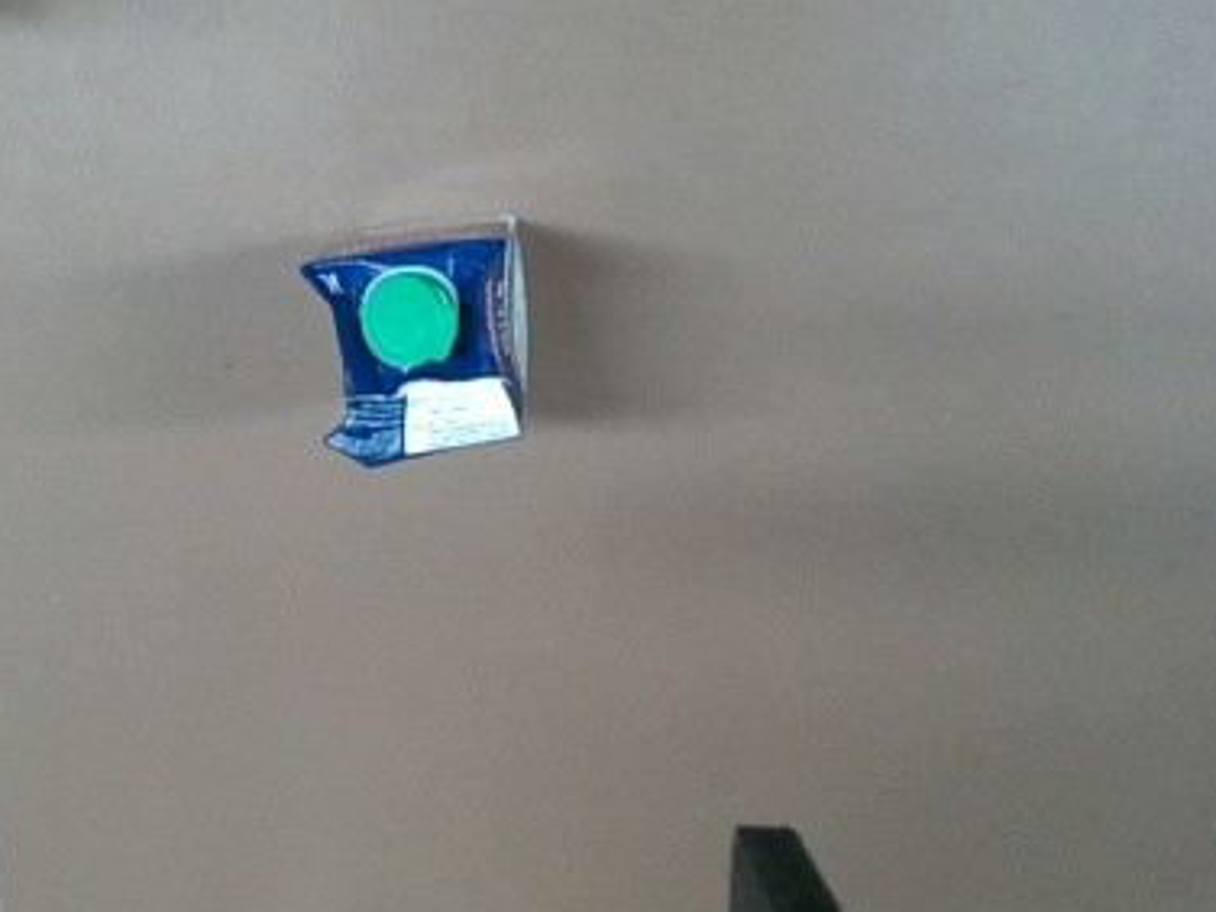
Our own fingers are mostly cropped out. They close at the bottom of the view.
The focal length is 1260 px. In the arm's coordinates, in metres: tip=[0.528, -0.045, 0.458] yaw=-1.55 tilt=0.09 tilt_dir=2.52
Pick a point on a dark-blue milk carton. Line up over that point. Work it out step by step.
Dark-blue milk carton: at (428, 302)
Where the gripper would land: (475, 394)
Offset right in the image ≈ -0.008 m
Offset up in the image ≈ 0.060 m
Image right, in the arm's axes = (cos(yaw), sin(yaw)) = (cos(-1.55), sin(-1.55)) = (0.021, -1.000)
Image up, in the arm's axes = (-sin(yaw), cos(yaw)) = (1.000, 0.021)
Move = offset right × image right + offset up × image up = -0.008 × (0.021, -1.000) + 0.060 × (1.000, 0.021) = (0.060, 0.009) m
Goal = tip + move = (0.528, -0.045) + (0.060, 0.009) = (0.588, -0.036) m
Length of the move = √(0.060² + 0.009²) = 0.061 m
Lined up before the move (within 0.02 m)? 0.061 ≥ 0.02, so no
